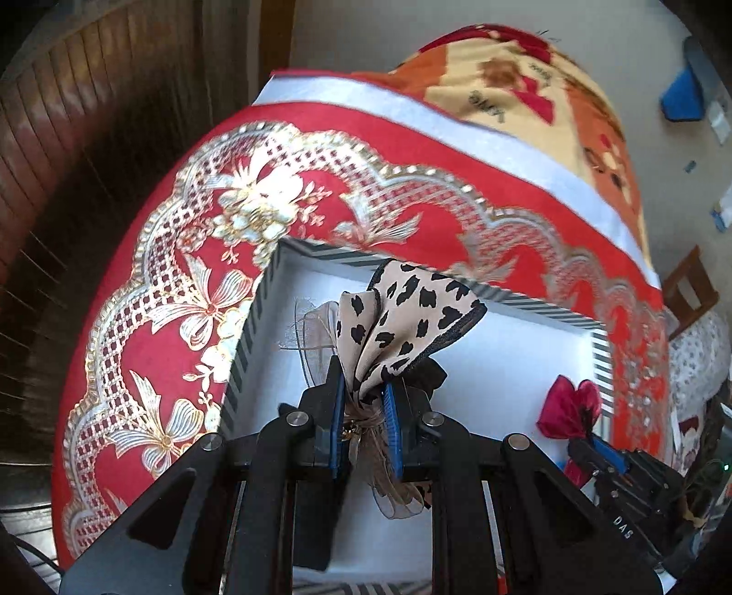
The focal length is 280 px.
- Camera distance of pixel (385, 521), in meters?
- about 0.15 m
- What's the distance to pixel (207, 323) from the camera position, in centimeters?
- about 18 cm
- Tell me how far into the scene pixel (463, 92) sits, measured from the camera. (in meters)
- about 0.24 m
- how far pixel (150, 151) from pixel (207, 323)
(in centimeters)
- about 32 cm
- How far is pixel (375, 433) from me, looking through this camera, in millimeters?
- about 114 mm
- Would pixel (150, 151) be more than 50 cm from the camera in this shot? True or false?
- false
